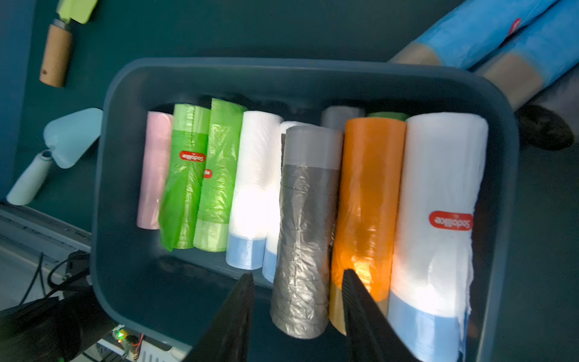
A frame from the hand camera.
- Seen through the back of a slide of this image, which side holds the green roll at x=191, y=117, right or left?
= right
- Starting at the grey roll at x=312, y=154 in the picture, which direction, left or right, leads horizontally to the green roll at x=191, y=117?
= left
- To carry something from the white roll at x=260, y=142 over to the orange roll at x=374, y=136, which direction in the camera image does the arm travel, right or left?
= right
